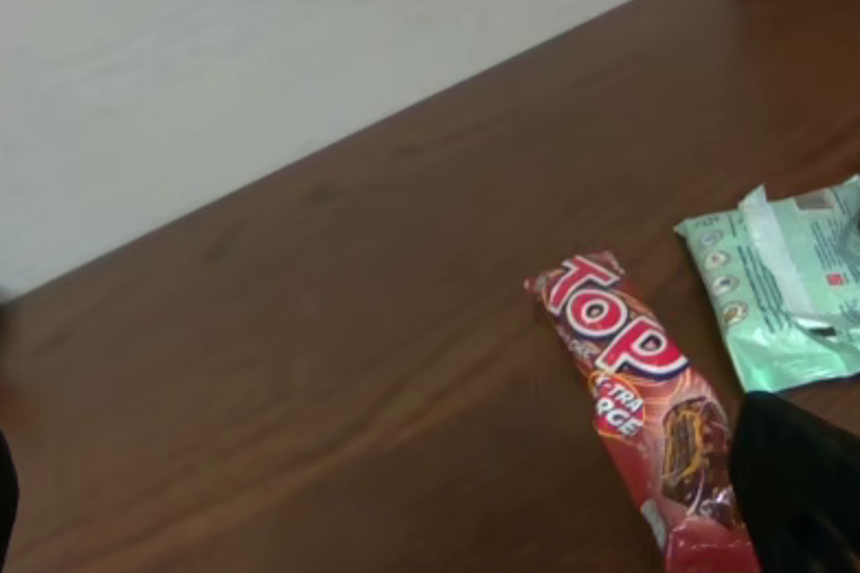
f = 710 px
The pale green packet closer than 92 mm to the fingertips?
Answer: Nope
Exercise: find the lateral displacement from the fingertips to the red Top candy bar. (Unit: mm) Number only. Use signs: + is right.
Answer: 96
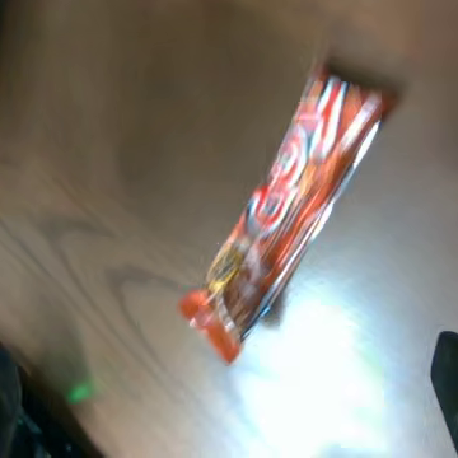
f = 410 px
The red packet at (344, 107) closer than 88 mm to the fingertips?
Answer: Nope
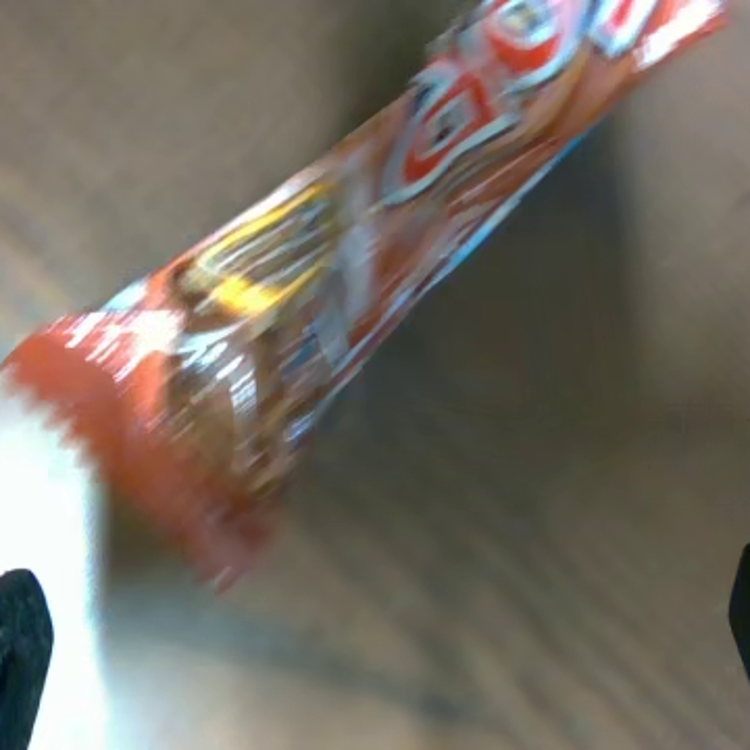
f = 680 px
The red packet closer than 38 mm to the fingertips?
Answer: Nope
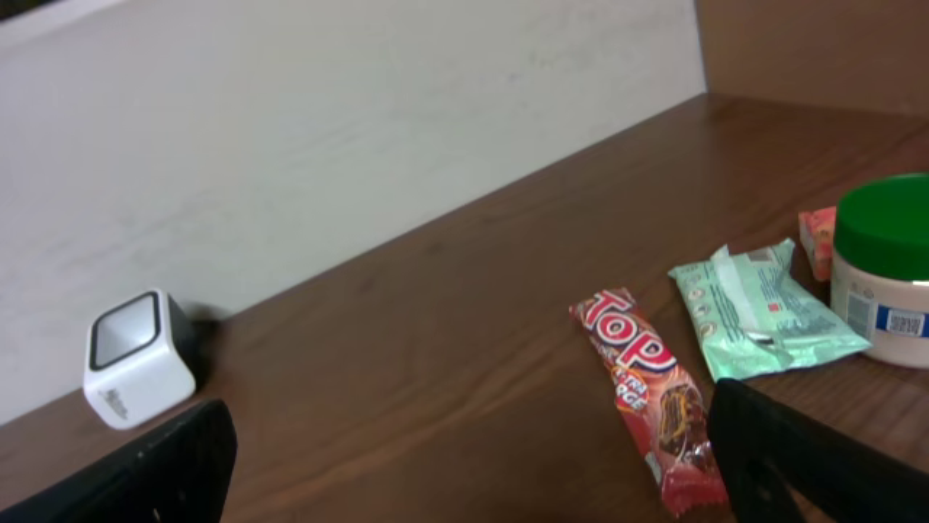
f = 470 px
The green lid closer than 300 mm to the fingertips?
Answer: Yep
